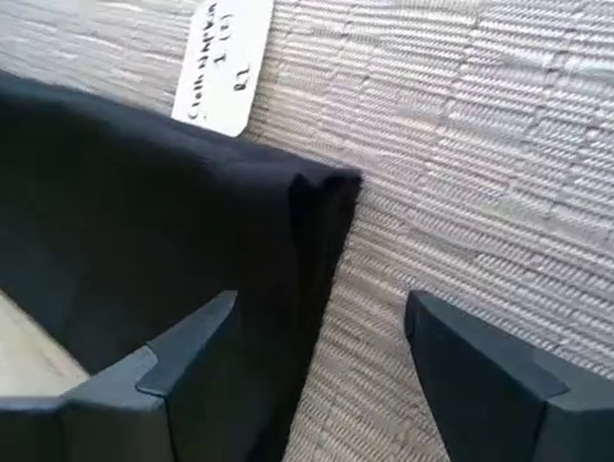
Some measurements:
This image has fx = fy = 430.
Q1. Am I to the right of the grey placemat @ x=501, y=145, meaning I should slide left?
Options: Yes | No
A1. No

